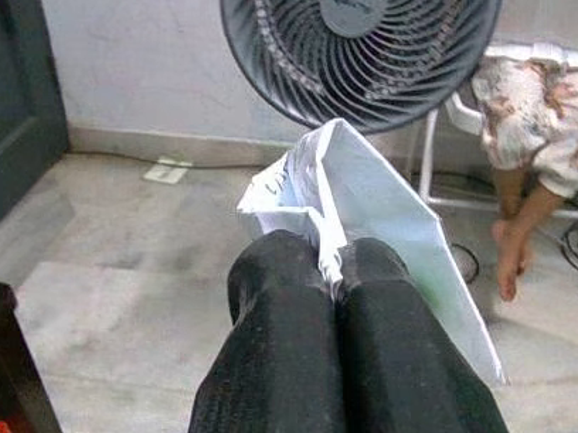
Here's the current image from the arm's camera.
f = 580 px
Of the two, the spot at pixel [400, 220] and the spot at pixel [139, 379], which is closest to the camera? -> Looks like the spot at pixel [400, 220].
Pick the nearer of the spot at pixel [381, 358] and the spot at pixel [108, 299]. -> The spot at pixel [381, 358] is in front.
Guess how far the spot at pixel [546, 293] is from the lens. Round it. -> It's about 121 centimeters away.
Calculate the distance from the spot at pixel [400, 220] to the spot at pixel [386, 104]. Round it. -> About 47 centimeters, straight-line.
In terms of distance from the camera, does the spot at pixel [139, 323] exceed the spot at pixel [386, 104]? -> yes
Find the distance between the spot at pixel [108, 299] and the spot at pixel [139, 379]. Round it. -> I get 22 centimeters.
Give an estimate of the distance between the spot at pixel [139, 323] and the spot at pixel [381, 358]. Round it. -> Roughly 111 centimeters in a straight line.
